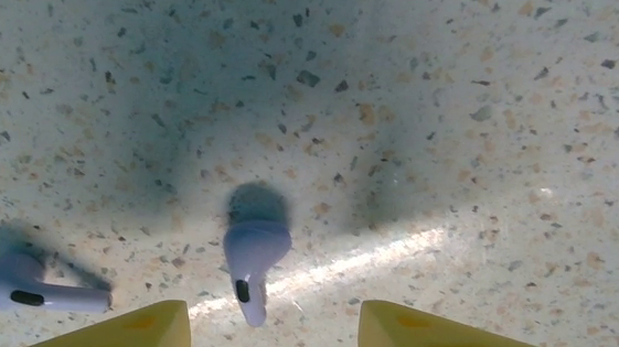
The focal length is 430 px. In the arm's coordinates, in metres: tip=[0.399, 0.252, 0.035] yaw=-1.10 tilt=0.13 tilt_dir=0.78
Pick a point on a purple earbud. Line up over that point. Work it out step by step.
Purple earbud: at (255, 251)
Spot straight below the gripper: (276, 266)
Error right in the image: about -0.005 m
Error up in the image: about 0.012 m
Image right, in the arm's axes = (cos(yaw), sin(yaw)) = (cos(-1.10), sin(-1.10)) = (0.454, -0.891)
Image up, in the arm's axes = (-sin(yaw), cos(yaw)) = (0.891, 0.454)
Move = error right * image right + error up * image up = -0.005 * (0.454, -0.891) + 0.012 * (0.891, 0.454) = (0.008, 0.010) m
Goal = tip + move = (0.399, 0.252) + (0.008, 0.010) = (0.407, 0.262) m
Distance to move = sqrt(0.008^2 + 0.010^2) = 0.013 m
Lined up already (within 0.02 m)? 0.013 < 0.02, so yes
